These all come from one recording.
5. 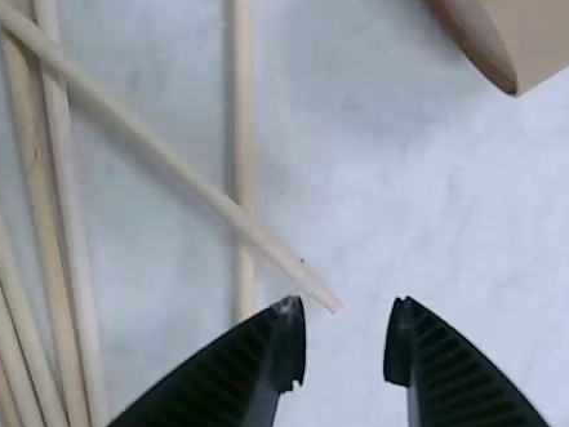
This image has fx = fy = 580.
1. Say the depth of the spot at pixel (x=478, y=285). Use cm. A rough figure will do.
roughly 17cm
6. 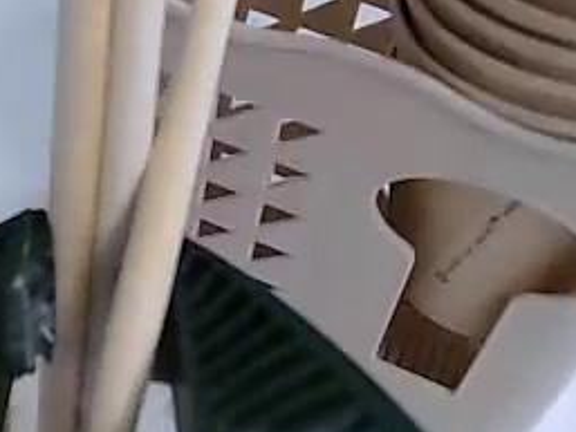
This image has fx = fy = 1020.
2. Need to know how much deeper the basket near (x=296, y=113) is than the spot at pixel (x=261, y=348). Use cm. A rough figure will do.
roughly 12cm
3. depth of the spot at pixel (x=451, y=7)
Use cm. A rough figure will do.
roughly 21cm
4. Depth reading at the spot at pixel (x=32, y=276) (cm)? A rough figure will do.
roughly 12cm
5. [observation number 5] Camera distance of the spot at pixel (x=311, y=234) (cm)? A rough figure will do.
roughly 17cm
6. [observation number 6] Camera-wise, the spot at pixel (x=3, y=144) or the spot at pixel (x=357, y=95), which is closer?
the spot at pixel (x=357, y=95)
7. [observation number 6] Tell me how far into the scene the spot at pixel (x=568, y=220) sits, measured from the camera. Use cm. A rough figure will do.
roughly 23cm
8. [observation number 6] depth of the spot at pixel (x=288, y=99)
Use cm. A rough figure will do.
roughly 22cm
